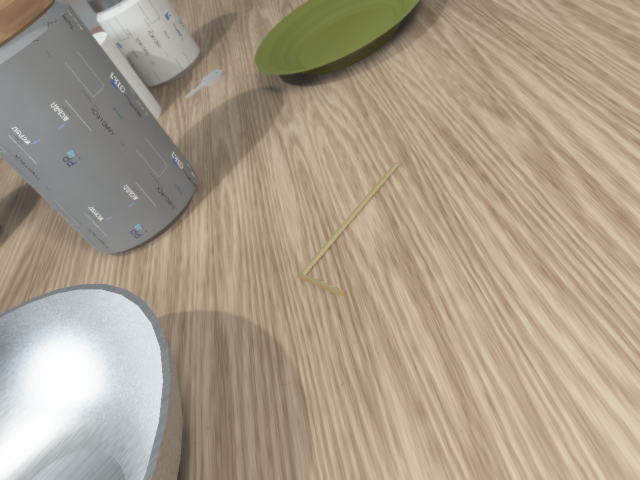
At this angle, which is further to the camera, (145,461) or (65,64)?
(65,64)

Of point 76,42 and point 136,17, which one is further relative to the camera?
point 136,17

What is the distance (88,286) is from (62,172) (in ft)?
0.323

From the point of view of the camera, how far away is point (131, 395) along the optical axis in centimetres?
25.0

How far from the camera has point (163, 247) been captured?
0.352 meters

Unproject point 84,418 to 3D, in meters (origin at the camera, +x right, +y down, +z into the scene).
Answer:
(-0.109, 0.083, 0.263)

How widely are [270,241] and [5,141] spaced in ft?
0.501

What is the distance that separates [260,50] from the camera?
17.96 inches

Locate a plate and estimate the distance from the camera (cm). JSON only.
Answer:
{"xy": [329, 35], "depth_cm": 45.8}

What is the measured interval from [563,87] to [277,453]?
0.733 ft

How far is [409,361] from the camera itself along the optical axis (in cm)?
21.5

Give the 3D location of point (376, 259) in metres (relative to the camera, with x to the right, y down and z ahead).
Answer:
(0.026, 0.009, 0.261)

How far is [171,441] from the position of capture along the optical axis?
6.96 inches

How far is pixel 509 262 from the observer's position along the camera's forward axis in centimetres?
22.6

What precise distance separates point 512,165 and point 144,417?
19.9 centimetres

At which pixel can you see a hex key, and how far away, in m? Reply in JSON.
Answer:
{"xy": [338, 233], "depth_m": 0.283}

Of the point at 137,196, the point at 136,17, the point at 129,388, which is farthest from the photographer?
the point at 136,17

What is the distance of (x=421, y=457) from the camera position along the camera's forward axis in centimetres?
18.7

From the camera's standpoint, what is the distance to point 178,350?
0.913ft
